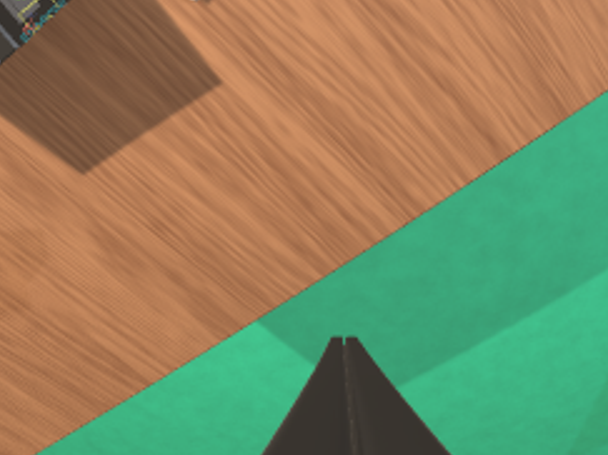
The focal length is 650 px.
- What is the distance between the camera and pixel column 143, row 451?
- The camera is 1.92 meters from pixel column 143, row 451.
- does pixel column 464, row 138 exceed 0.1 meters in distance from the camera
Return a boolean.
- true
- How far off is pixel column 546, row 216 from whoever took this picture?
- Estimated at 1.34 meters.
- Between pixel column 396, row 206 and pixel column 469, row 371, which is at greater depth?
- pixel column 469, row 371
- camera to pixel column 334, row 308 distance pls
- Estimated at 1.52 meters.
- What's the range from the camera to pixel column 421, row 401?
- 1.73 meters.
